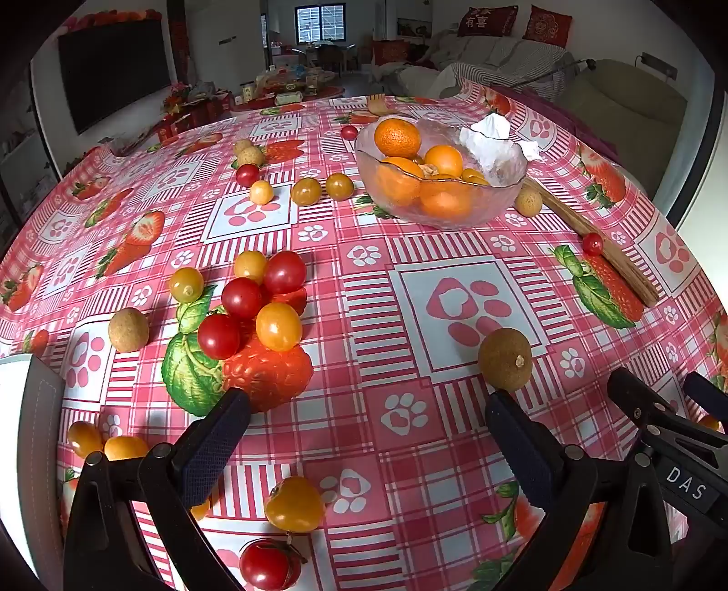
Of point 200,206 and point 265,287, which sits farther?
point 200,206

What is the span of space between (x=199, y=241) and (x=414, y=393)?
18.0cm

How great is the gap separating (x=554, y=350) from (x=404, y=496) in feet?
0.346

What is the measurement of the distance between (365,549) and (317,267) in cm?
14.2

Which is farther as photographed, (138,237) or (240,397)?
(138,237)

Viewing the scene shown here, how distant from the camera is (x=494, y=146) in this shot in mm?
185

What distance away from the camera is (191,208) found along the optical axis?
208 mm

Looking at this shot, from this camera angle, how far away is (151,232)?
0.190m

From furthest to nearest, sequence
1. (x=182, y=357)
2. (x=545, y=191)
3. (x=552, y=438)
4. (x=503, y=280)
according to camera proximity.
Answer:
(x=545, y=191)
(x=503, y=280)
(x=182, y=357)
(x=552, y=438)

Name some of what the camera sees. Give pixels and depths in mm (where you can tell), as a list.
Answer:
- long wooden utensil (623, 265)
- brown longan (505, 359): 101 mm
- glass bowl (496, 196)
- yellow tomato (295, 503): 74 mm

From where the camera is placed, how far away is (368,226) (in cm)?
18.1

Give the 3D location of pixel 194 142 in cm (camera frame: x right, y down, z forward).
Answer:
(-27.7, -27.1, 32.9)

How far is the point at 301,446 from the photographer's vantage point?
0.102 meters

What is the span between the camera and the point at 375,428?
107mm

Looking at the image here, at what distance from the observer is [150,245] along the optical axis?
7.03 inches

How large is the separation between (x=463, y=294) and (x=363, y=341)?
0.201ft

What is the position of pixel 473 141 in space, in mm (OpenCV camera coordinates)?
(93, -147, 198)

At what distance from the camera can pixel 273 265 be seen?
13.6cm
